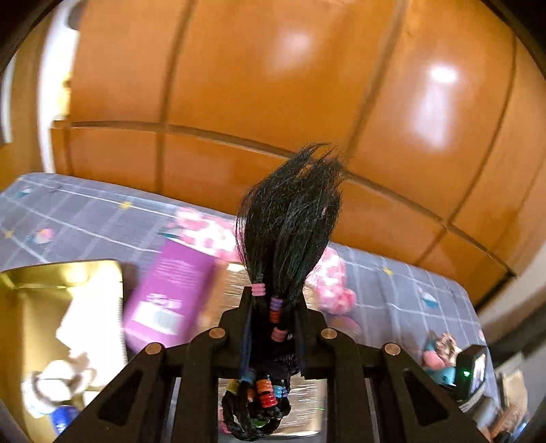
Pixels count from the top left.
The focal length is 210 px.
<question>distance camera pixel (320, 136)
a: 62.6 cm
b: 36.2 cm
c: 20.9 cm</question>
<answer>b</answer>
<question>Pixel (135, 198) to pixel (320, 136), how far?
a: 23.4 cm
b: 76.8 cm
c: 42.4 cm</question>
<answer>c</answer>
<question>Compare the depth of the purple box at pixel (171, 290) and pixel (135, 198). Which is farther?
a: the purple box at pixel (171, 290)
b: pixel (135, 198)</question>
<answer>b</answer>
<question>Would you say pixel (204, 109) is behind pixel (204, 230), depth-wise, from the camera's view?
a: No
b: Yes</question>
<answer>b</answer>
<question>Judging from the image, how far is pixel (204, 109) from the purple box at pixel (171, 290)?
a: 22.4 cm
b: 34.3 cm
c: 14.7 cm
d: 9.6 cm</question>
<answer>b</answer>
